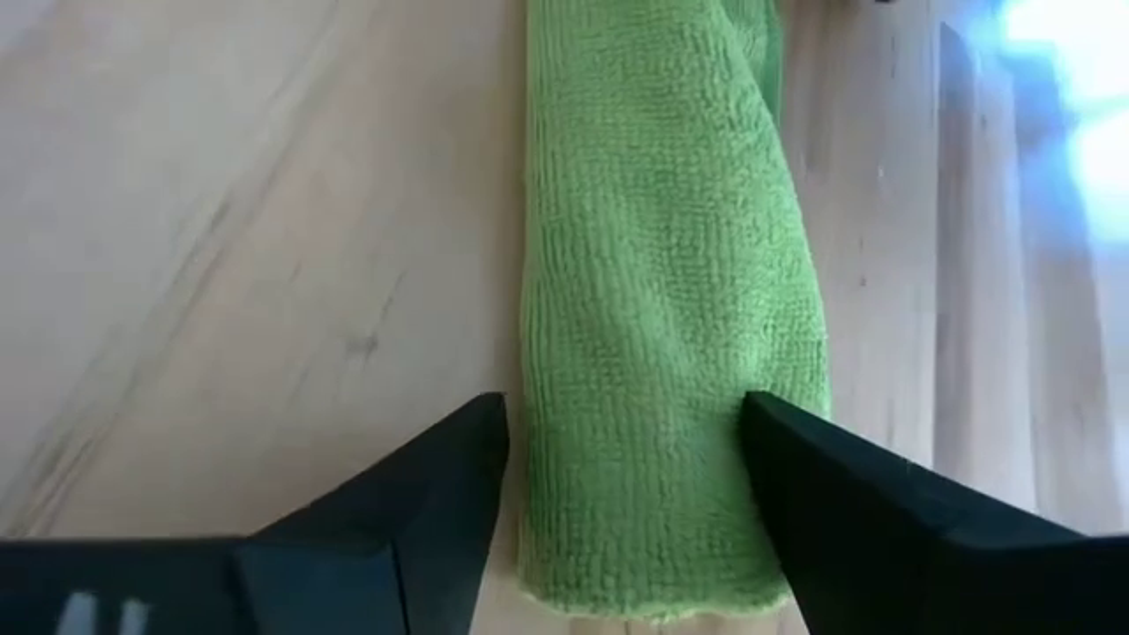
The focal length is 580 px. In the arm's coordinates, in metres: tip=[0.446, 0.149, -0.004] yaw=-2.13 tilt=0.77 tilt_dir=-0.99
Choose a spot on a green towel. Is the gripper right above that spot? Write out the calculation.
Green towel: pixel (672, 314)
Spot straight below the gripper: (621, 417)
Gap right in the image ≈ 0.005 m
Gap up in the image ≈ 0.018 m
Image right, in the arm's axes = (cos(yaw), sin(yaw)) = (cos(-2.13), sin(-2.13)) = (-0.531, -0.848)
Image up, in the arm's axes = (-sin(yaw), cos(yaw)) = (0.848, -0.531)
Move = gap right · image right + gap up · image up = 0.005 · (-0.531, -0.848) + 0.018 · (0.848, -0.531) = (0.013, -0.014) m
New position = tip + move = (0.446, 0.149) + (0.013, -0.014) = (0.459, 0.135) m
Length of the move = √(0.013² + (-0.014)²) = 0.019 m
Lined up (within 0.02 m)? 0.019 < 0.02, so yes
